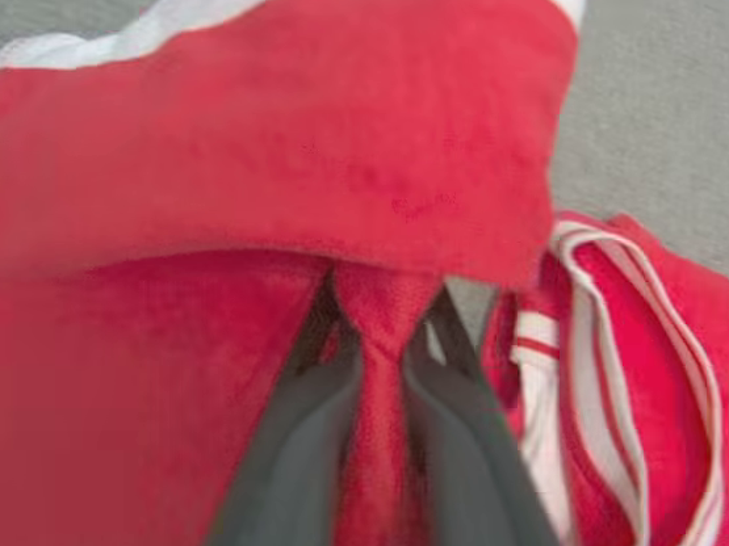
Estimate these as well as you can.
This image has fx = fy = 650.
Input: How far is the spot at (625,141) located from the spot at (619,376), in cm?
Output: 11.7
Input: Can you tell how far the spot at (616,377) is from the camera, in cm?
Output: 20.2
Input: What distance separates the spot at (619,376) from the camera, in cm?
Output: 20.2
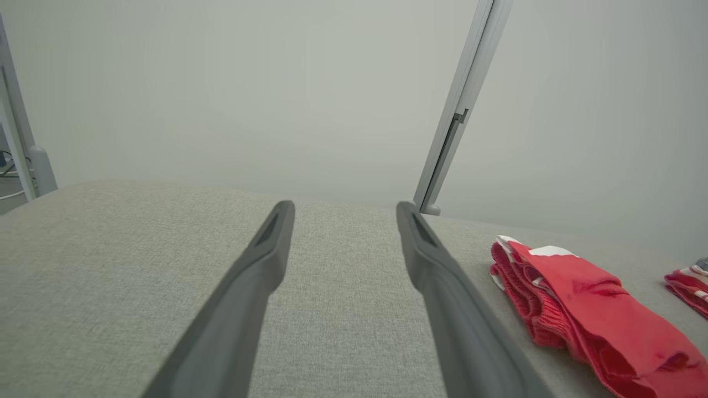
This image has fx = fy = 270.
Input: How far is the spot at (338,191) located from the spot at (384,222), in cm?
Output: 34.3
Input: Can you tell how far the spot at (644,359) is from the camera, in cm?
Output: 18.6
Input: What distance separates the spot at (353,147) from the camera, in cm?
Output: 66.8
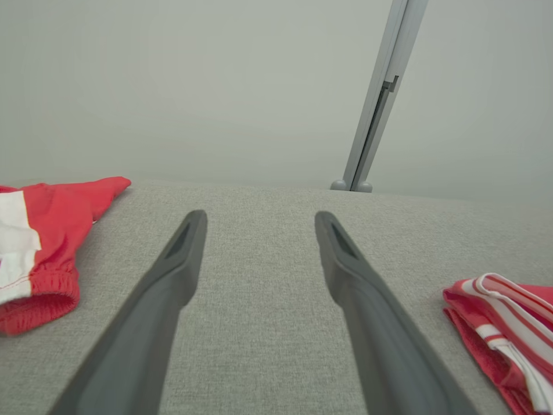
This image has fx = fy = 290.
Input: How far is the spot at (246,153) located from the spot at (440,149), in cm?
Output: 48.6
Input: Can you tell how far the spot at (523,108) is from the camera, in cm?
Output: 66.5
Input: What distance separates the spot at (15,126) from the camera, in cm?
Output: 61.8
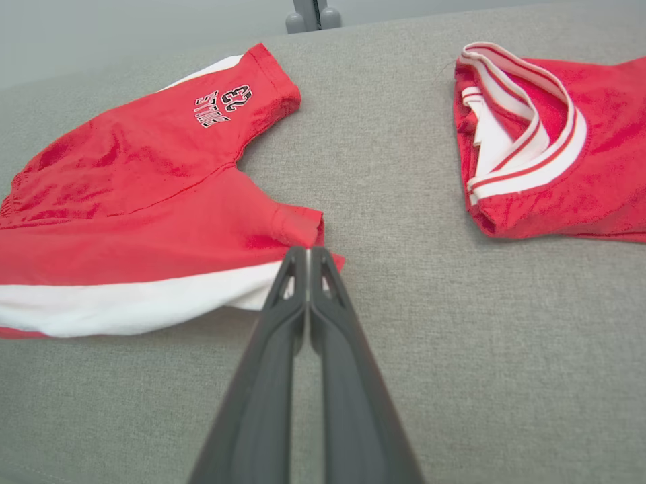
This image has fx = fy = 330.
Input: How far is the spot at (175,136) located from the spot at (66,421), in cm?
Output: 25.8
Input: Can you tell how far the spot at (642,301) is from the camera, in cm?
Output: 20.1
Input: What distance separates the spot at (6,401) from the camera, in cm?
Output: 25.5
